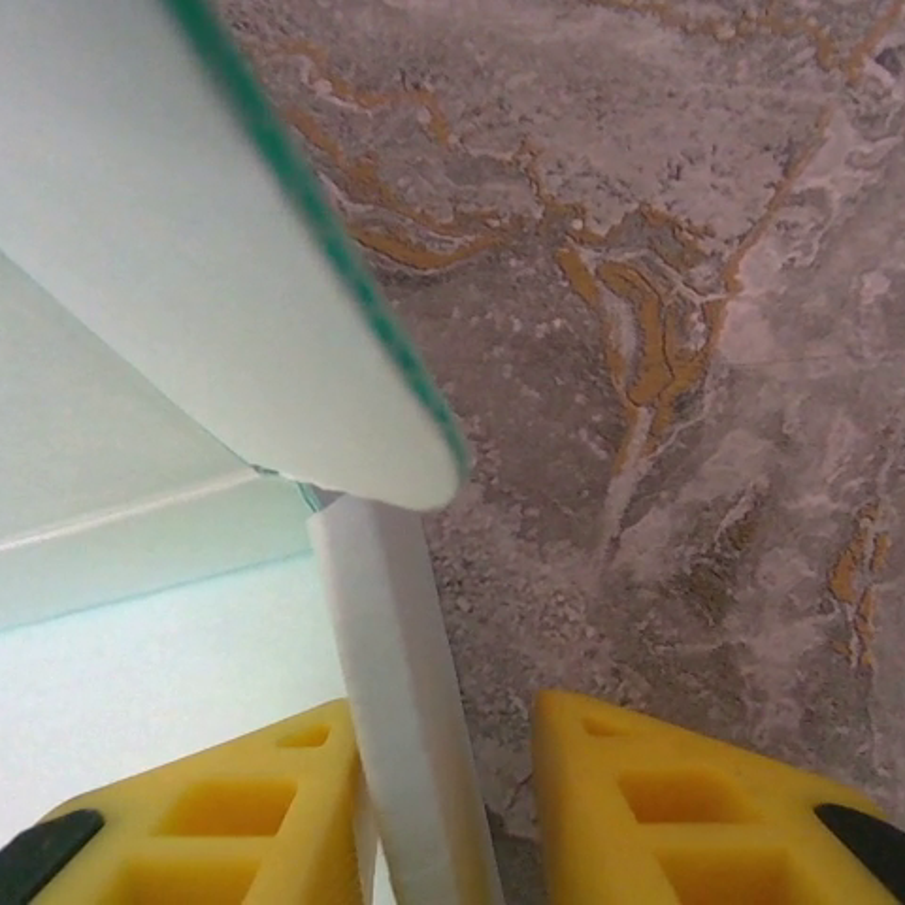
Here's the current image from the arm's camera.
To line up on the paper box at <72, 378>, the camera view shows the gripper should go up.
Aligning the TCP with the paper box at <72, 378> requires a shift to the left.
